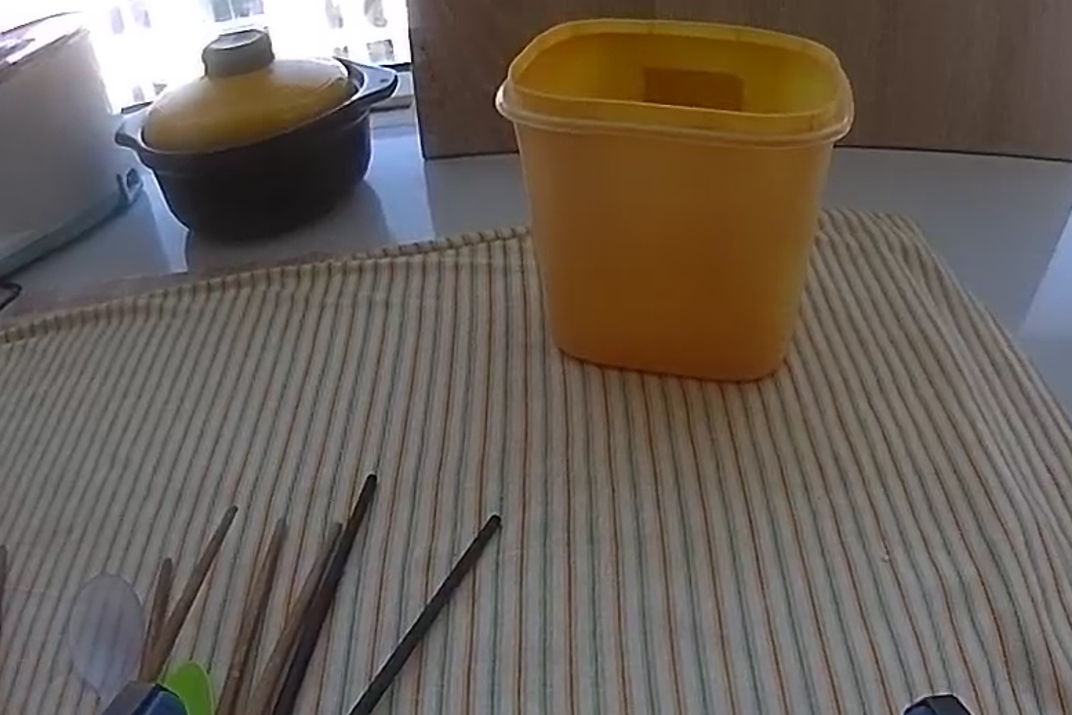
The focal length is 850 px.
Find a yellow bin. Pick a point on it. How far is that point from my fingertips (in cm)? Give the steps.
Where the fingertips would meet: pixel (540, 669), depth ~ 12.9 cm
Yellow bin: pixel (673, 202), depth ~ 31.2 cm
Forward = object depth - fingertip depth = 31.2 - 12.9 = 18.3 cm
Right of the fingertips ~ 5.3 cm
Down from the fingertips ~ -12.6 cm
Straight-line distance = sqrt(forward**2 + right**2 + down**2) = sqrt(18.3**2 + 5.3**2 + (-12.6)**2) = 22.8 cm
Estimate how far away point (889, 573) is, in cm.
30.7
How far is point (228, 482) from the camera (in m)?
0.357
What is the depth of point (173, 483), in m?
0.357
